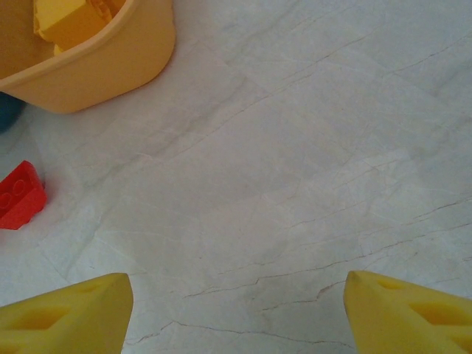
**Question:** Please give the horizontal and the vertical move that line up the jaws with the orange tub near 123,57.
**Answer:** 7.7 centimeters left, 6.0 centimeters up

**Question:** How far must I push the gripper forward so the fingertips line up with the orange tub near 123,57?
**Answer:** 14.6 centimeters

